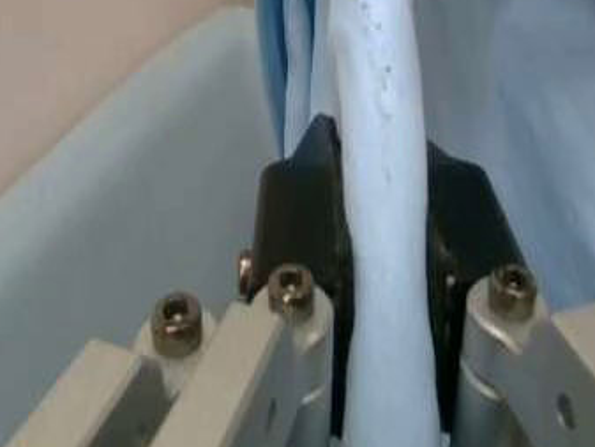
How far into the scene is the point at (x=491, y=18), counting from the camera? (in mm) 171 mm
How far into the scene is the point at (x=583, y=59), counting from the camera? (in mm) 168 mm
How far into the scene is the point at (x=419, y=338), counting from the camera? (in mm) 104 mm
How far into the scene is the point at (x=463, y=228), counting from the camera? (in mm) 108 mm
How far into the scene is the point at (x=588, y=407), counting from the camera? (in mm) 74 mm
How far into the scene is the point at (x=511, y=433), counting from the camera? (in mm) 96 mm
